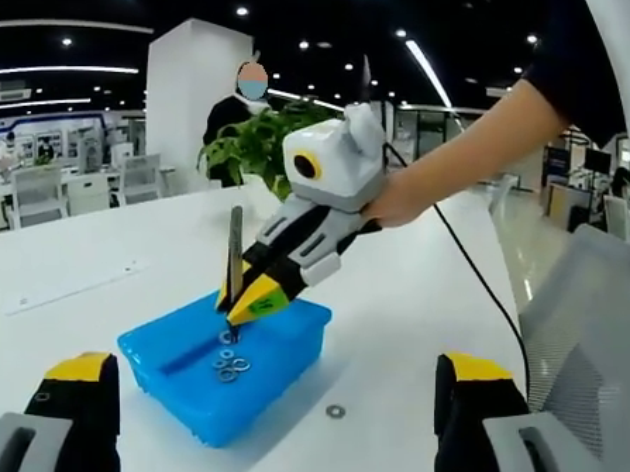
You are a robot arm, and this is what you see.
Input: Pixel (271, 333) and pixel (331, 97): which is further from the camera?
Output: pixel (331, 97)
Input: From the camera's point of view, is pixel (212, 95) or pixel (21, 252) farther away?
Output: pixel (212, 95)
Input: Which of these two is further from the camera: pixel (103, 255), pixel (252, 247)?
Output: pixel (103, 255)
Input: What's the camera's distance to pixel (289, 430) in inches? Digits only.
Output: 7.7
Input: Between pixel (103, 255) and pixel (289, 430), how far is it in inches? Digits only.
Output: 20.1
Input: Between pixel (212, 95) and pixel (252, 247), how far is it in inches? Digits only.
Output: 133.6
